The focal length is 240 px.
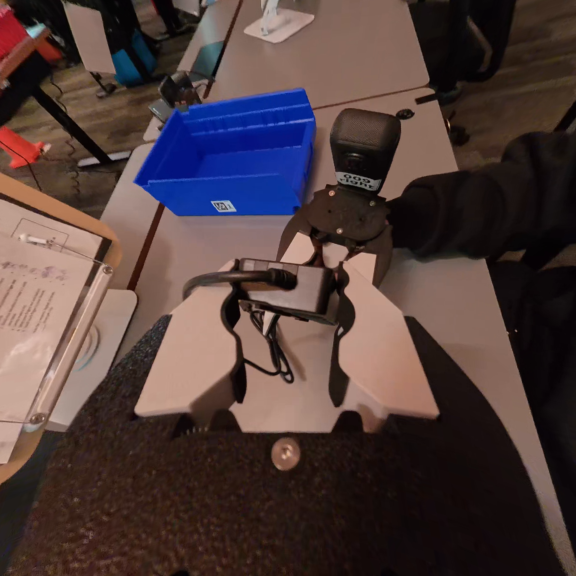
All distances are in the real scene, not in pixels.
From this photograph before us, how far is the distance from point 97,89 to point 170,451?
14.152 ft

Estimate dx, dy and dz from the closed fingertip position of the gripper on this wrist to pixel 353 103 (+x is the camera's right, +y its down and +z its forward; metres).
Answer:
(0.147, -0.404, 0.393)

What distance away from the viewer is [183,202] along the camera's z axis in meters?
0.463

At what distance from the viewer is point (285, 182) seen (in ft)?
1.199

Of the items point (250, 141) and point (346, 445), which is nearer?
point (346, 445)

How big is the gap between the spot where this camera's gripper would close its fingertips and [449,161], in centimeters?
43.7

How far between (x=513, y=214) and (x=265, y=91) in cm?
67.2

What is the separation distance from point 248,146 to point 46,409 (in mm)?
561

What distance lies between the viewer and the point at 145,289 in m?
0.454

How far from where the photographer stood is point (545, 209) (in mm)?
289

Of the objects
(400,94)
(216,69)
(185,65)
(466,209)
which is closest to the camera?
(466,209)

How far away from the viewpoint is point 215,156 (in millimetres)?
573

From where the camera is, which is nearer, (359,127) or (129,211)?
(359,127)

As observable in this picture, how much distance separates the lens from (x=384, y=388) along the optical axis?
0.067 m

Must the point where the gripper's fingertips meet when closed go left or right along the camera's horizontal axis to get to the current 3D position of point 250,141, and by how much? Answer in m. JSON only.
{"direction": "left", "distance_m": 0.083}

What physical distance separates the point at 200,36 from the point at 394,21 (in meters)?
0.737

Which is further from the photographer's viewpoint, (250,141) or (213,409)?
(250,141)

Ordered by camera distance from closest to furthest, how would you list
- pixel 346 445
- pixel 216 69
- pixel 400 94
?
pixel 346 445 < pixel 400 94 < pixel 216 69

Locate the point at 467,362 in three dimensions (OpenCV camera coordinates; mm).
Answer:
(216, 90, 290)

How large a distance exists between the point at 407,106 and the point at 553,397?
55.0cm

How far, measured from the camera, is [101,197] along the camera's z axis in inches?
74.93

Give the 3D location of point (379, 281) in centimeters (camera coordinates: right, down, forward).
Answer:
(7.9, -0.6, 21.0)

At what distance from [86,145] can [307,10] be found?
2.018 metres

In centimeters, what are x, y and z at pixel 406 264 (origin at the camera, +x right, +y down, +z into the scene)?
(17.6, -3.6, 36.0)

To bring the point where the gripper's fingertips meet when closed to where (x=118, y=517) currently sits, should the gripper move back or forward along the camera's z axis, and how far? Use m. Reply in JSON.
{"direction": "back", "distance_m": 0.111}

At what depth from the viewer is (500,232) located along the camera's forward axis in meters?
0.304

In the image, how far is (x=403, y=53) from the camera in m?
0.588
